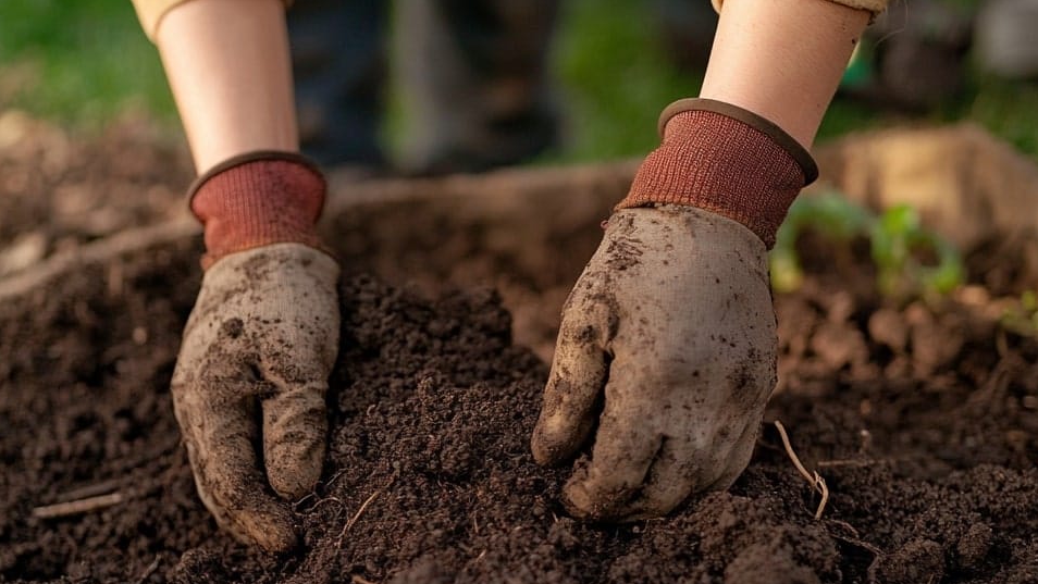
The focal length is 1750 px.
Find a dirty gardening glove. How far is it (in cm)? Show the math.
Location: (672, 321)
Edge pixels: (612, 518), (741, 108)
Span in pixels = sqrt((741 - 612)^2 + (518 - 108)^2) = 430 px
Real span ≈ 19.0 cm
Distance = focal length * real span / span in pixels = 1750 * 19.0 / 430 = 77.3 cm
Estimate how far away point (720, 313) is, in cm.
76.8
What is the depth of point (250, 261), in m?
0.860
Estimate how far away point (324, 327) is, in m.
0.845
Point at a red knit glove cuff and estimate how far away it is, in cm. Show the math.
Location: (721, 168)
Edge pixels: (650, 157), (813, 177)
Span in pixels = sqrt((813 - 650)^2 + (177 - 157)^2) = 164 px
Real span ≈ 7.5 cm
Distance = focal length * real span / span in pixels = 1750 * 7.5 / 164 = 80.0 cm
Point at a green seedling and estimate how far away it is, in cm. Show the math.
Location: (887, 239)
Edge pixels: (781, 228), (962, 265)
Span in pixels = sqrt((962 - 781)^2 + (265 - 228)^2) = 185 px
Real span ≈ 11.4 cm
Distance = focal length * real span / span in pixels = 1750 * 11.4 / 185 = 107.8 cm
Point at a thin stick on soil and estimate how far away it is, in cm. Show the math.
Location: (805, 471)
Edge pixels: (776, 420), (825, 506)
Span in pixels = sqrt((825 - 776)^2 + (506 - 420)^2) = 99 px
Real span ≈ 4.6 cm
Distance = focal length * real span / span in pixels = 1750 * 4.6 / 99 = 81.3 cm
